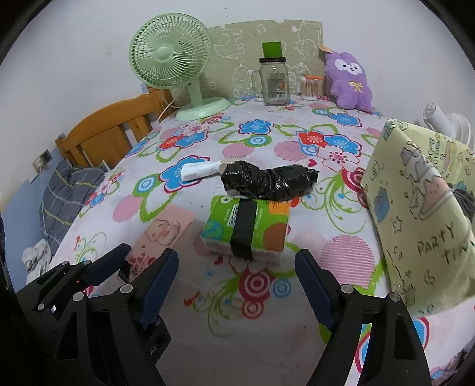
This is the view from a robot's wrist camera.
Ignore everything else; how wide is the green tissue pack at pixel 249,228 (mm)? 71
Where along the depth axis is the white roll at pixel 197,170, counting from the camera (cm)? 24.4
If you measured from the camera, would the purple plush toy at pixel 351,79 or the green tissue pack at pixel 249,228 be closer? green tissue pack
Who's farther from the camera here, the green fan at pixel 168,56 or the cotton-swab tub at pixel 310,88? cotton-swab tub
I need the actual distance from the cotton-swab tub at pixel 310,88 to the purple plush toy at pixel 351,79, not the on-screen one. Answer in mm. 131
